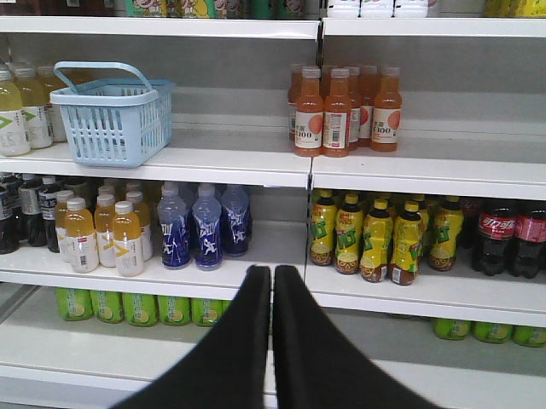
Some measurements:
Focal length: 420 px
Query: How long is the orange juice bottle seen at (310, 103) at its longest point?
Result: around 18.4 centimeters
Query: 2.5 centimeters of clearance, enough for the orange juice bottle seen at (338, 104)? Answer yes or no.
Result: no
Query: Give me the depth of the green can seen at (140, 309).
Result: Close to 123.9 centimeters.
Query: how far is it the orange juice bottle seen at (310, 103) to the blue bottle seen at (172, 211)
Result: I'd say 43.0 centimeters.
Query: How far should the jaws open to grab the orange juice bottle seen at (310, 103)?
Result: Around 5.4 centimeters, I'd say.
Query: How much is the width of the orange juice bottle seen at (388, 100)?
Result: I'd put it at 5.3 centimeters.
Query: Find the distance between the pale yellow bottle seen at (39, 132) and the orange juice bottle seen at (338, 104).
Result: Somewhere around 70.0 centimeters.
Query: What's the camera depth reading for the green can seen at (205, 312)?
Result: Depth: 124.1 centimeters.
